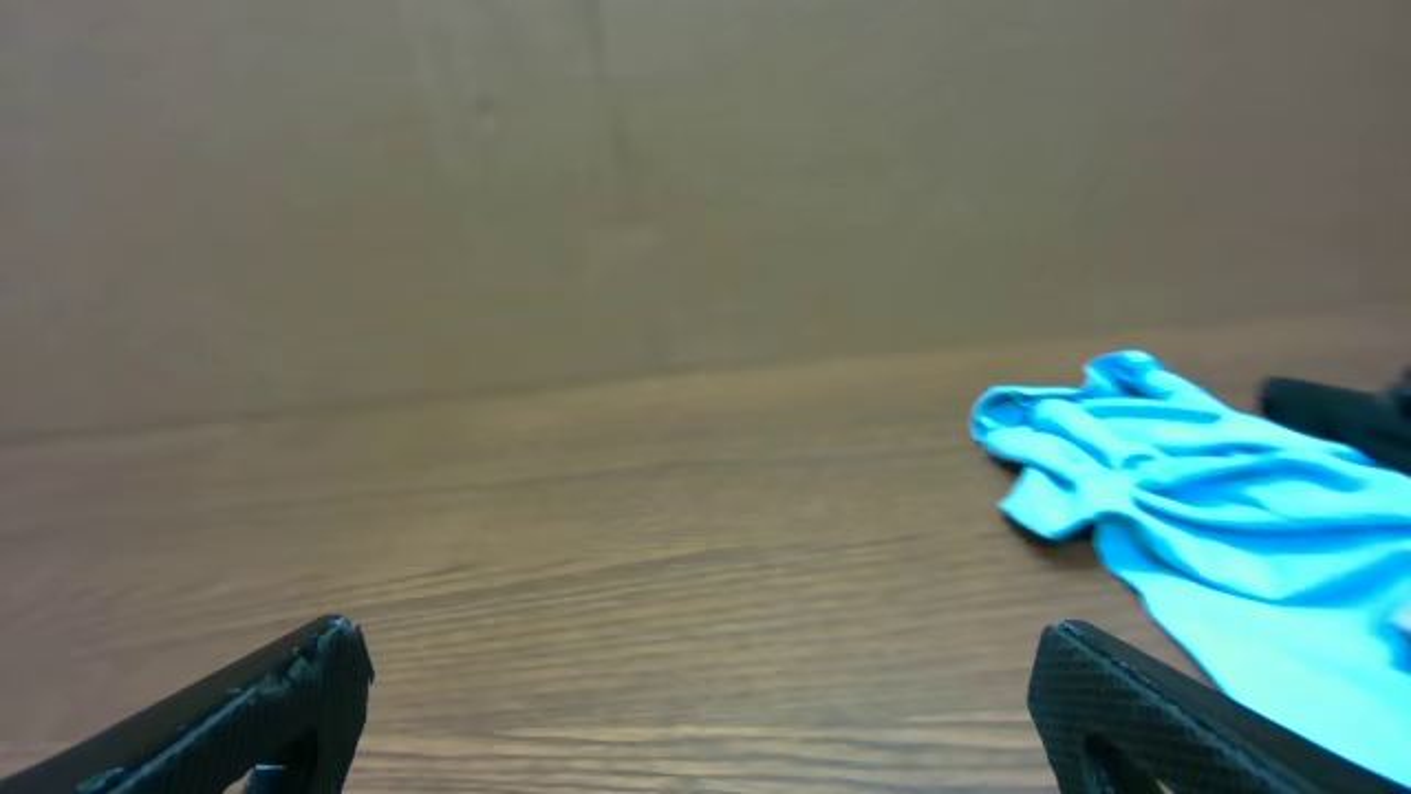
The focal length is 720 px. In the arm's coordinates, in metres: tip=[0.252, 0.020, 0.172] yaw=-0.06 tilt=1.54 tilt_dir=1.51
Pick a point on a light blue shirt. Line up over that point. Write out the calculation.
Light blue shirt: at (1246, 517)
Spot straight below the gripper: below the image
Error right in the image ≈ 0.229 m
Error up in the image ≈ 0.198 m
Image right, in the arm's axes = (cos(yaw), sin(yaw)) = (cos(-0.06), sin(-0.06)) = (0.998, -0.060)
Image up, in the arm's axes = (-sin(yaw), cos(yaw)) = (0.060, 0.998)
Move = error right × image right + error up × image up = 0.229 × (0.998, -0.060) + 0.198 × (0.060, 0.998) = (0.240, 0.184) m
Target = tip + move = (0.252, 0.020) + (0.240, 0.184) = (0.492, 0.204) m
Distance to move = √(0.240² + 0.184²) = 0.302 m
Lined up already (within 0.02 m)? 0.302 ≥ 0.02, so no
